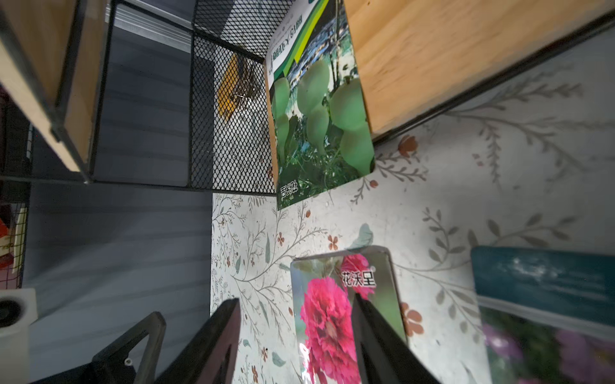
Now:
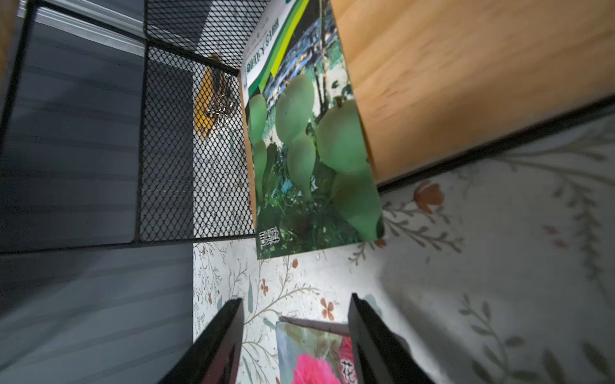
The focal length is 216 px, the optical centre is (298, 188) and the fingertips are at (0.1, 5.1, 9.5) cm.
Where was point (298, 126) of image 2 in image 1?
[316, 99]
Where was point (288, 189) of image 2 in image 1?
[306, 149]
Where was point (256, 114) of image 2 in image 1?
[280, 93]
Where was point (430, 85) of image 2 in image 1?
[408, 65]
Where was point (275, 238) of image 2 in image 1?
[294, 188]
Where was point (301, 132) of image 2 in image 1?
[318, 104]
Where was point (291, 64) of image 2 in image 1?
[311, 52]
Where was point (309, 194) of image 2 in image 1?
[322, 150]
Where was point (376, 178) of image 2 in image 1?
[371, 132]
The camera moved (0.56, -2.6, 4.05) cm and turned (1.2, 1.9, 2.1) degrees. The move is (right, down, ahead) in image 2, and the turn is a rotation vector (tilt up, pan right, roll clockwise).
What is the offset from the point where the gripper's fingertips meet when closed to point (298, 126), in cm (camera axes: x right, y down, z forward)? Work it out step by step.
Same point in image 1: (316, 99)
Lens distortion: small, but non-square pixels can throw off triangulation
Estimated depth: about 13.1 cm
Right of the camera: about 0.0 cm
Down from the camera: about -3.5 cm
From the fingertips = (right, down, depth) - fingertips = (0.0, -3.5, 13.1) - (0.1, 5.1, 9.5) = (-0.1, -8.6, 3.6) cm
Would closing now pinch that exact spot? no
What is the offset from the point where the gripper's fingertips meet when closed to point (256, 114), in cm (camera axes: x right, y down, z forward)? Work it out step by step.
Same point in image 1: (280, 93)
Lens distortion: small, but non-square pixels can throw off triangulation
Estimated depth: about 17.7 cm
Right of the camera: about -3.4 cm
Down from the camera: about -5.7 cm
From the fingertips = (right, down, depth) - fingertips = (-3.4, -5.7, 17.7) - (0.1, 5.1, 9.5) = (-3.5, -10.8, 8.2) cm
Would closing now pinch that exact spot? no
